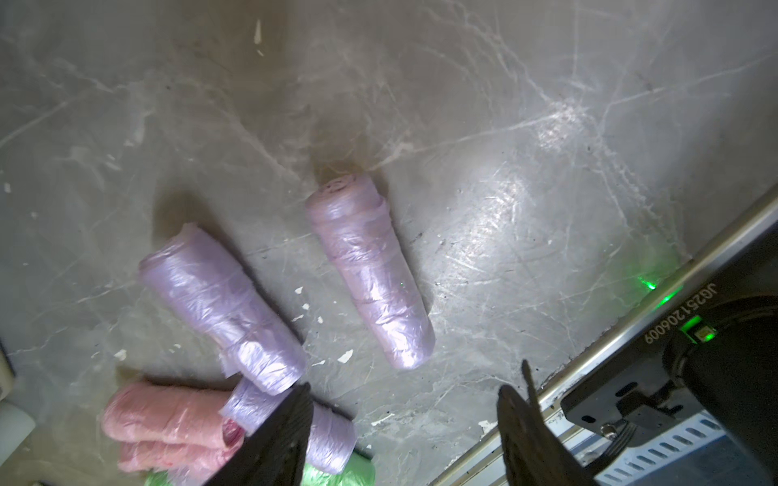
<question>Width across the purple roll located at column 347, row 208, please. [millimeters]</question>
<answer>31 mm.</answer>
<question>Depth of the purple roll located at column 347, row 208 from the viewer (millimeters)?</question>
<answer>120 mm.</answer>
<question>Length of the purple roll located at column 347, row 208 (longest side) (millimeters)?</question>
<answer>102 mm.</answer>
